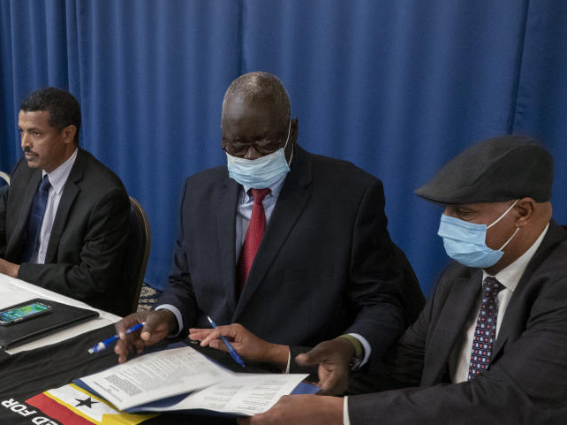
Prompt: Estimate the distance from the camera to the black folder. Tell me briefly.
Response: About 1.94 m.

Prompt: I'd like the distance from the camera to the man holding pen located at (280, 245). Tell me briefly.
Response: The depth is 2.08 m.

Prompt: Find the real distance, not the image one, between the man holding pen located at (280, 245) and the black flat cap located at (493, 173). Tell me briefly.
Response: Around 0.66 m, point to point.

Prompt: camera to the black flat cap located at (493, 173) distance pls
Tell me briefly.
Response: It's roughly 1.54 m from the lens.

Prompt: Please determine how far apart the black folder located at (21, 328) and the point at (247, 151) are. Tell me briefly.
Response: The distance is about 0.68 m.

Prompt: Hey, which is nearer the camera, the point at (234, 232) or the point at (510, 269)? Tell me briefly.
Response: That's the point at (510, 269).

Prompt: How much larger is the depth of the point at (247, 151) than that of the point at (518, 220)? Tell me briefly.
Response: by 0.45 m

